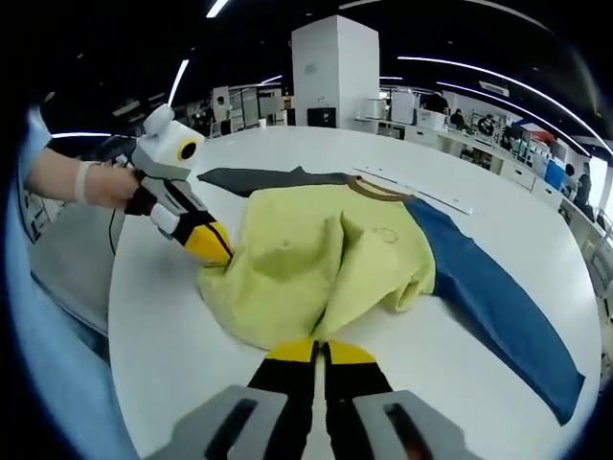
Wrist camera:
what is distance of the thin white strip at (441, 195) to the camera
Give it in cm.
approx. 35.1 cm
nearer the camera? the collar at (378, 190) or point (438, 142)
the collar at (378, 190)
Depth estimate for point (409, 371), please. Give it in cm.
approx. 12.2 cm
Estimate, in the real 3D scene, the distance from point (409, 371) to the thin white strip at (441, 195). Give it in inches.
approx. 13.9 in
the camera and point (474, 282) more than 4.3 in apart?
yes
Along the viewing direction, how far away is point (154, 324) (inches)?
approx. 5.8 in
